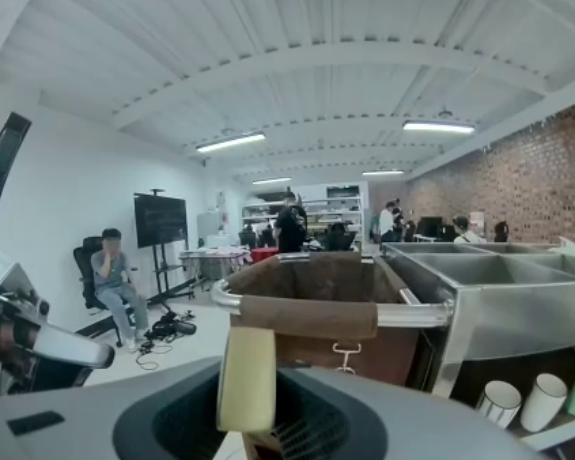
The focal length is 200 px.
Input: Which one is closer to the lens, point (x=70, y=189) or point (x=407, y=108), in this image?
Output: Point (x=70, y=189)
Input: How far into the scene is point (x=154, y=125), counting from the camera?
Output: About 2.8 meters
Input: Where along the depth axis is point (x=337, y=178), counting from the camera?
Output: About 4.8 meters
